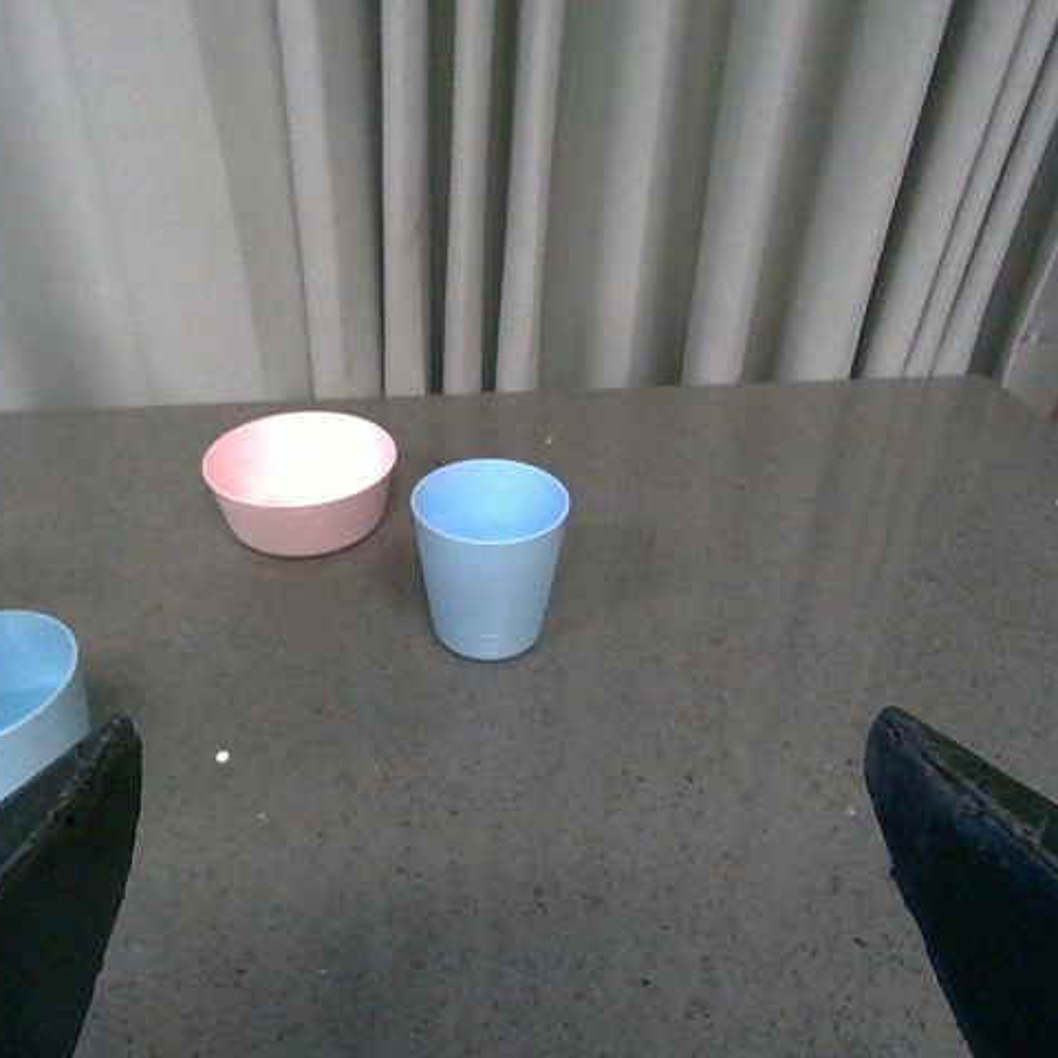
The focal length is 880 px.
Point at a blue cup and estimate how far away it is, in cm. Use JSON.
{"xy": [488, 516], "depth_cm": 46.6}
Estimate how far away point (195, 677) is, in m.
0.442
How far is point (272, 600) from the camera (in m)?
0.494
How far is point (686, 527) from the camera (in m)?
0.549
